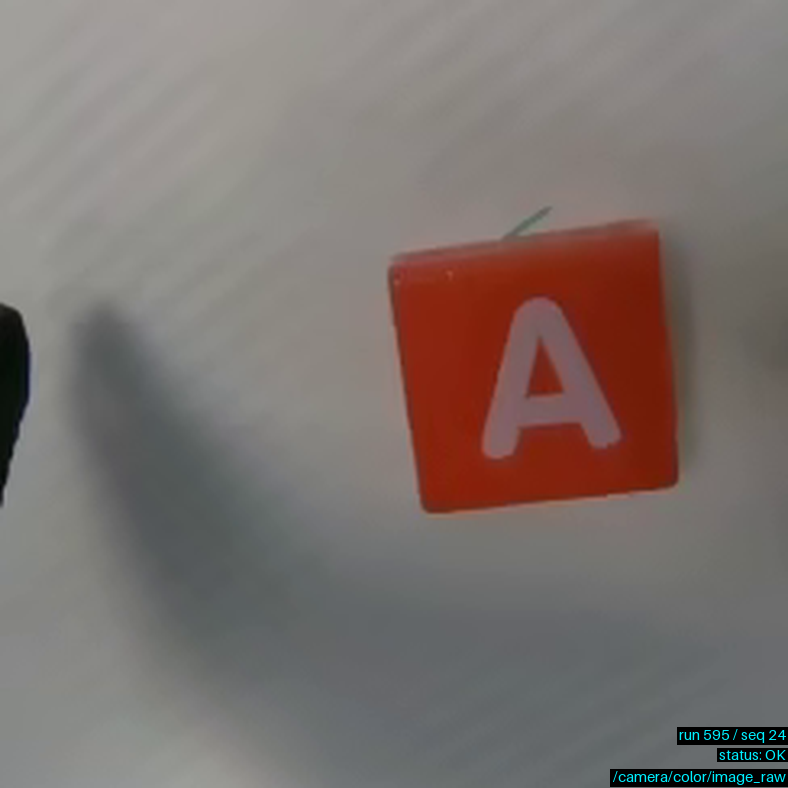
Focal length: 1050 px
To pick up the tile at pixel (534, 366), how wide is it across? Just about 0.030 m.
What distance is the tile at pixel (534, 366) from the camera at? I'd say 0.117 m.
